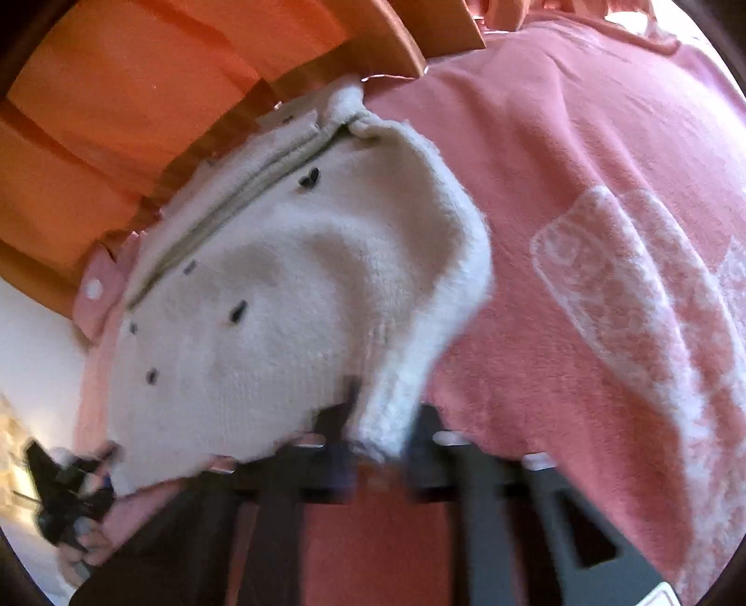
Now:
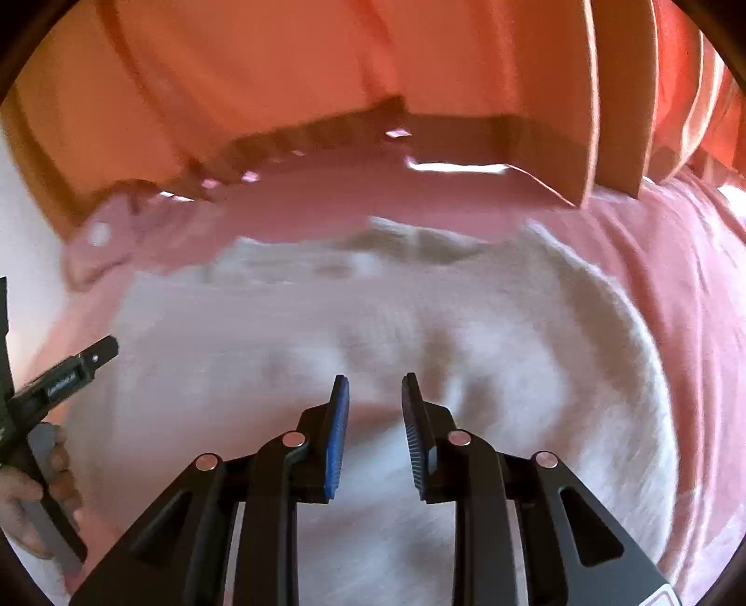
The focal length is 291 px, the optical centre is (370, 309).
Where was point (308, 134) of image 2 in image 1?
[214, 136]
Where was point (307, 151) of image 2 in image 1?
[220, 148]
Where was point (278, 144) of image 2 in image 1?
[197, 155]
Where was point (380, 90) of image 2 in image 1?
[246, 81]
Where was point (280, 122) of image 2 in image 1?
[190, 138]
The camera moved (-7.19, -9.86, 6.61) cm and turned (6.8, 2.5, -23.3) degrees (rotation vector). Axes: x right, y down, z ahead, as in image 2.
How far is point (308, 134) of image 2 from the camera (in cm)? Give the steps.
Same point in image 1: (214, 136)
Lens distortion: too large to triangulate
Depth by eye ≈ 36.5 cm
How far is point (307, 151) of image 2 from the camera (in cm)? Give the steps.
Same point in image 1: (220, 148)
Lens distortion: too large to triangulate
Depth by eye ≈ 39.5 cm
